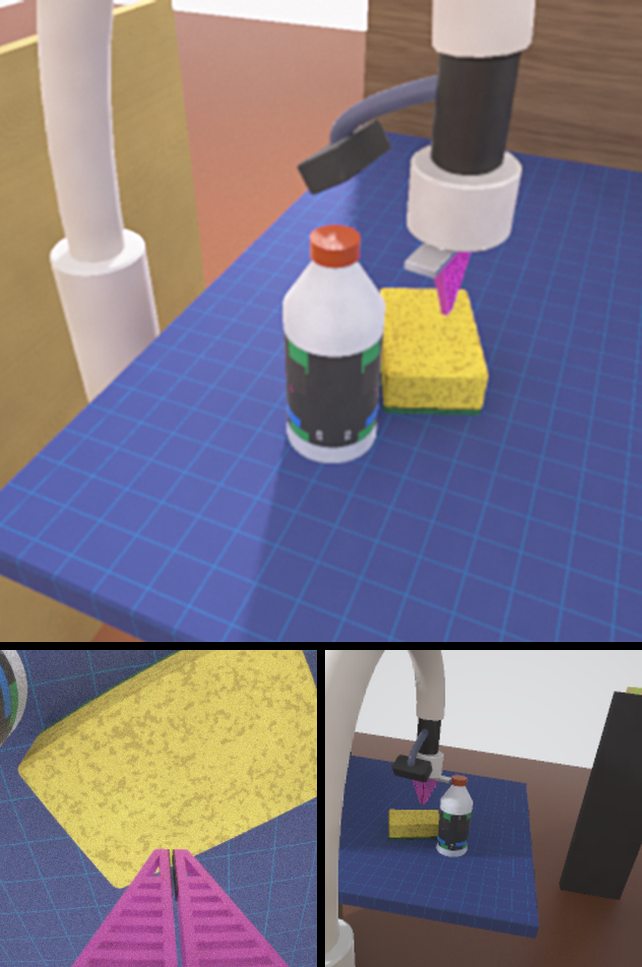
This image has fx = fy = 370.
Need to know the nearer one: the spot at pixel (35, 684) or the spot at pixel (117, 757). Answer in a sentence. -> Weighing the spot at pixel (35, 684) against the spot at pixel (117, 757) for camera distance, the nearer is the spot at pixel (117, 757).
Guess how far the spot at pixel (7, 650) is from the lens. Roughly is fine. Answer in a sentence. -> The spot at pixel (7, 650) lies at roughly 135 mm from the camera.
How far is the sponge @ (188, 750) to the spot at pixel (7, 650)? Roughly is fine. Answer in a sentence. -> The real-world distance between the sponge @ (188, 750) and the spot at pixel (7, 650) is approximately 86 mm.
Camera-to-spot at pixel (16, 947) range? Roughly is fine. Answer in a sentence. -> The spot at pixel (16, 947) has a depth from the camera of 248 mm.
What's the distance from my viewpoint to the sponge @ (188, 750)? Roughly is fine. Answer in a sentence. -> From the viewpoint of this photo, the sponge @ (188, 750) is 131 mm away.
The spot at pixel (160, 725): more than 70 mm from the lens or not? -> Yep.
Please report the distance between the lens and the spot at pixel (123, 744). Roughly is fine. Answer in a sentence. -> The camera sees the spot at pixel (123, 744) at a depth of 129 mm.
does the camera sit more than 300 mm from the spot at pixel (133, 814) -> Nope.
